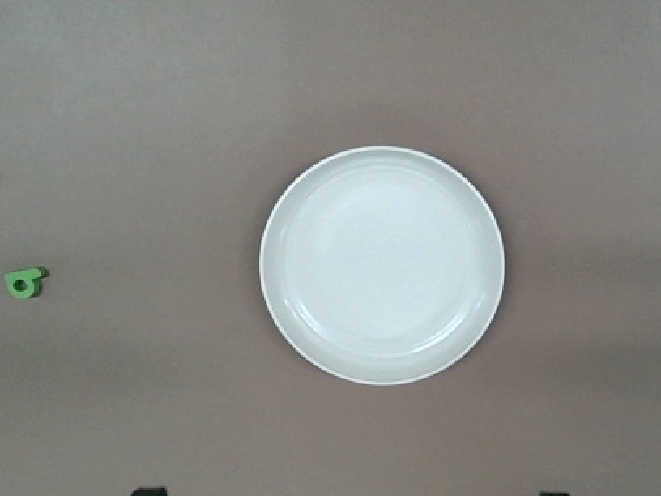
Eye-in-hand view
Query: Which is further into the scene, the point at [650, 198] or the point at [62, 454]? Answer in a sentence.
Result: The point at [62, 454] sits farther back.
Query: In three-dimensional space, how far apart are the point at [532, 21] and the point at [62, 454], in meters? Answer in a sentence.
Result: The distance is about 0.561 m.
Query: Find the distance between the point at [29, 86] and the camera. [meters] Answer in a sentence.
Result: The depth is 0.539 m.
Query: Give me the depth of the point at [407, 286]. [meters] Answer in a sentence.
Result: I'd say 0.527 m.
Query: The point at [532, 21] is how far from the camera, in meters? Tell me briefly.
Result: Maybe 0.478 m.
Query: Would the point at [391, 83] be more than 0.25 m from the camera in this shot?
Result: yep
